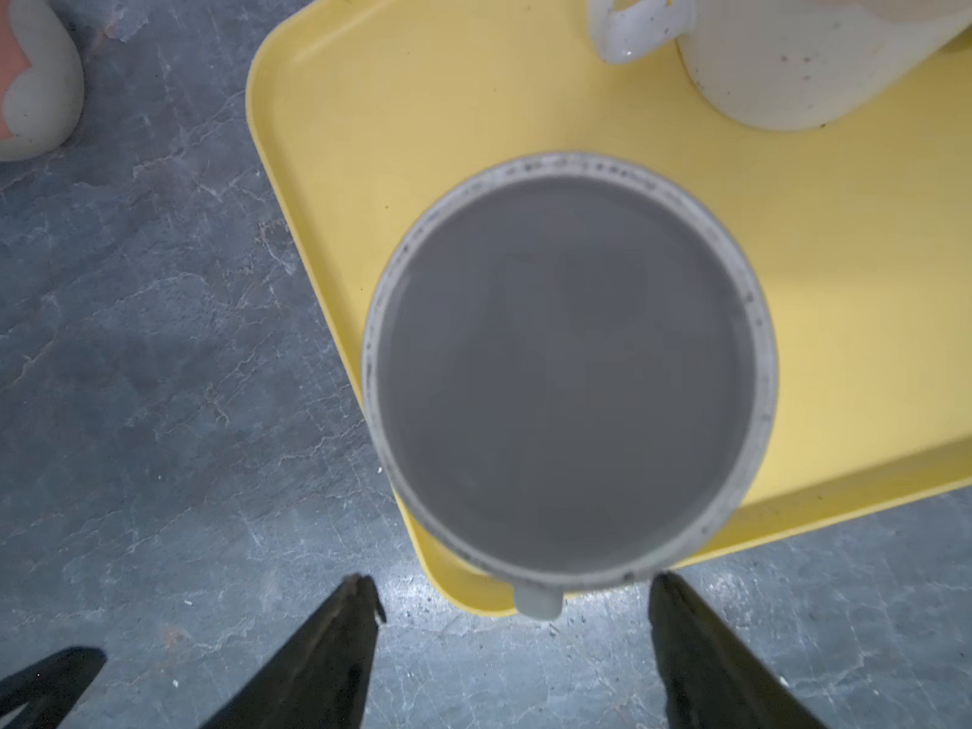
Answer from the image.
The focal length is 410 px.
Would the yellow tray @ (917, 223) remain out ahead of the end effector after it moves 80 millimetres forward? Write 1 for yes and 0 for no. 1
Would the white mug @ (783, 62) remain out ahead of the end effector after it moves 40 millimetres forward? Write 1 for yes and 0 for no. 1
Do we move right or left to line up with the yellow tray? Right
Left or right: where is the white mug @ (783, 62) relative to the jaws? Right
